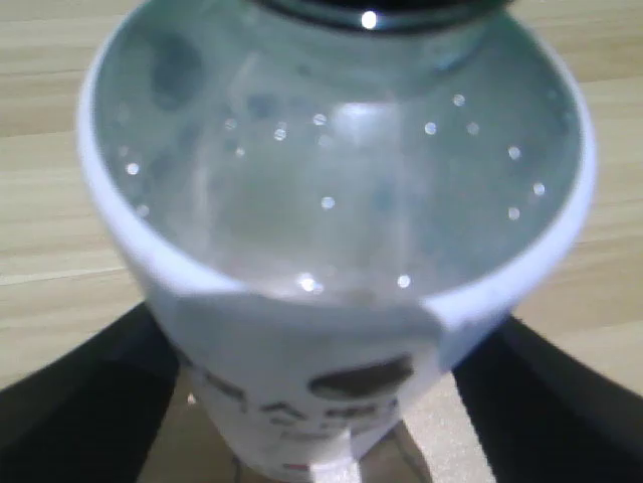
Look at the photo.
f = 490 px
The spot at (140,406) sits 10.0 centimeters from the camera.
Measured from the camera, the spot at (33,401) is 7.3 centimeters away.
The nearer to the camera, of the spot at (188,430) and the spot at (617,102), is the spot at (188,430).
